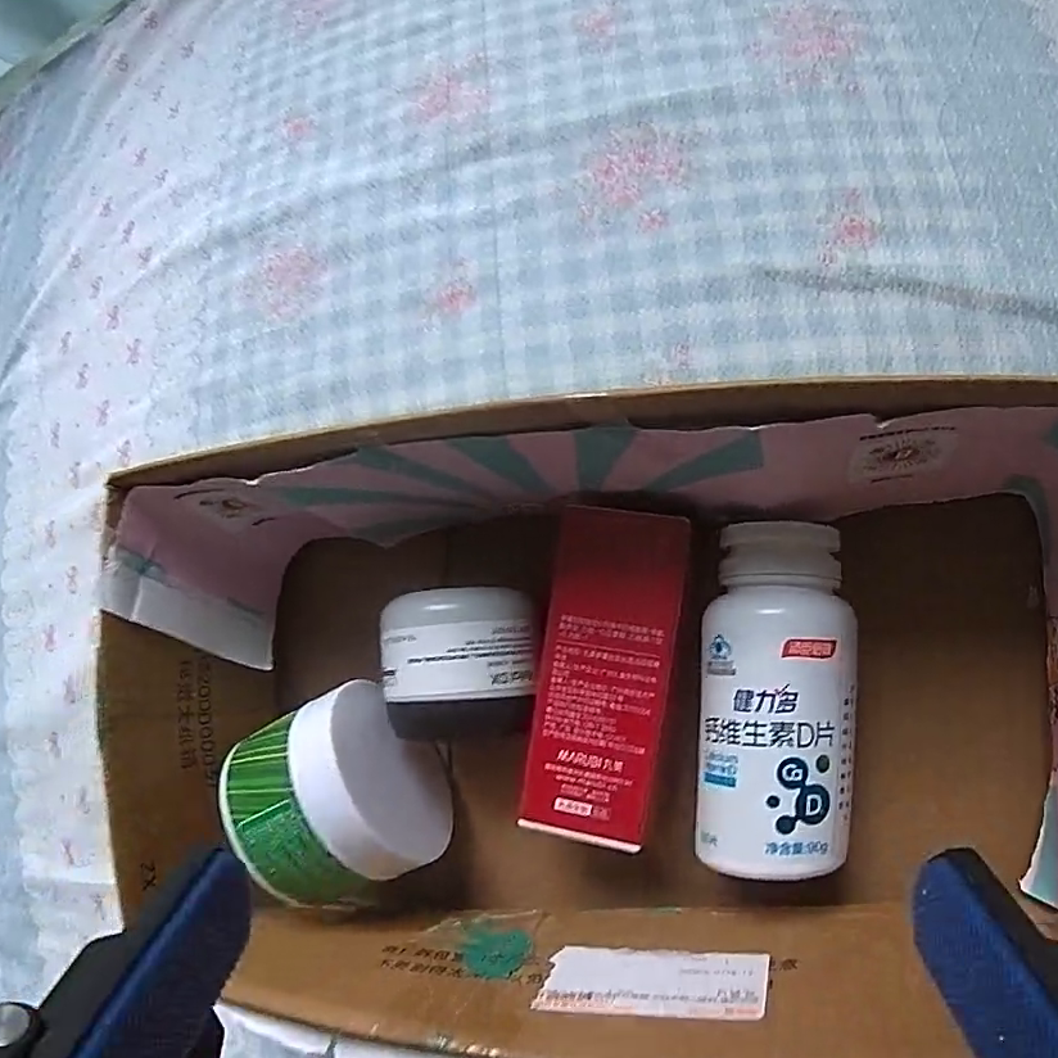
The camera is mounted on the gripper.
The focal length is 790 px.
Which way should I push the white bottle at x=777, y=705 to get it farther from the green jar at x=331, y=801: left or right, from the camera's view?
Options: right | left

right

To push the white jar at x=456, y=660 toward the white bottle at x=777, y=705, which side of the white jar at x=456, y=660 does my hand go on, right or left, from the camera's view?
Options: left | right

left

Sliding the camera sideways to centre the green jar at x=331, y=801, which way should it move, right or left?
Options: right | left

left

